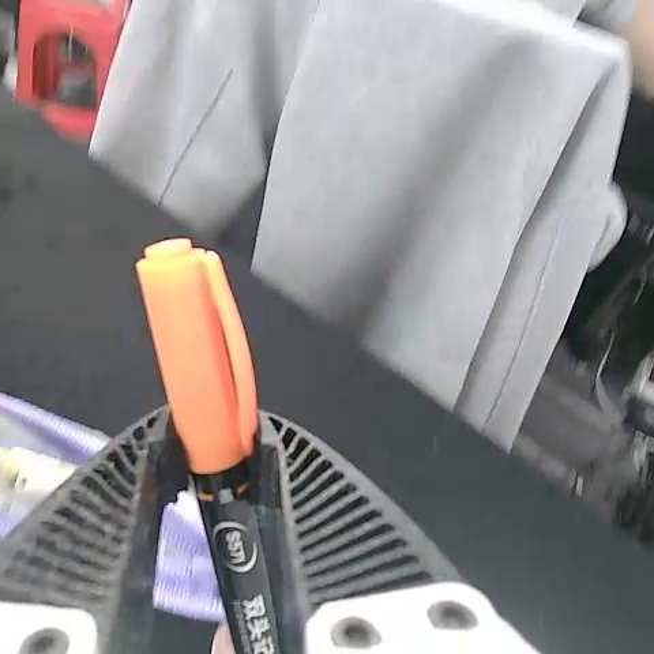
Any idea how wide the orange cap is?
=> To grasp the orange cap, the gripper must open about 0.018 metres.
Depth-wise, the orange cap or the grey cloth located at column 432, row 139: which comes first?
=> In the comparison between the orange cap and the grey cloth located at column 432, row 139, the closer to the camera is the orange cap.
Can you estimate how long the orange cap is?
=> A ruler laid along the orange cap would read about 0.048 metres.
